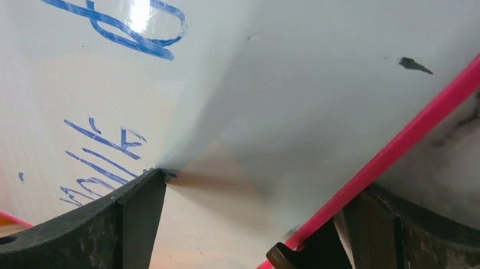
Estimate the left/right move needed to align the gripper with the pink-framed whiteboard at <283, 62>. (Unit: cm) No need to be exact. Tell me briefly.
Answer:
Looks like 1cm right.
